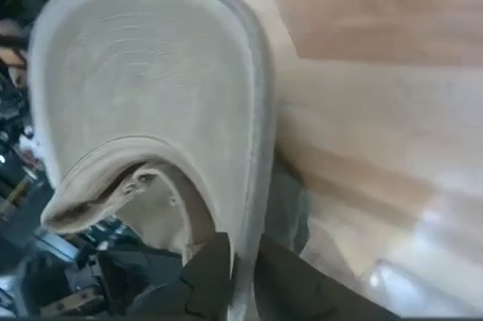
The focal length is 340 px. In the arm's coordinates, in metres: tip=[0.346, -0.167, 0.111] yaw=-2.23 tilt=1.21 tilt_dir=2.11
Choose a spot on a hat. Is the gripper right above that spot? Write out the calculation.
Hat: pixel (149, 66)
Spot straight below the gripper: (472, 2)
Offset right in the image: about -0.080 m
Offset up in the image: about -0.025 m
Image right, in the arm's axes = (cos(yaw), sin(yaw)) = (cos(-2.23), sin(-2.23)) = (-0.612, -0.790)
Image up, in the arm's axes = (-sin(yaw), cos(yaw)) = (0.790, -0.612)
Move = offset right * image right + offset up * image up = -0.080 * (-0.612, -0.790) + (-0.025) * (0.790, -0.612) = (0.029, 0.079) m
New position = tip + move = (0.346, -0.167) + (0.029, 0.079) = (0.375, -0.088) m
Distance to move = sqrt(0.029^2 + 0.079^2) = 0.084 m
Lined up (within 0.02 m)? 0.084 >= 0.02, so no
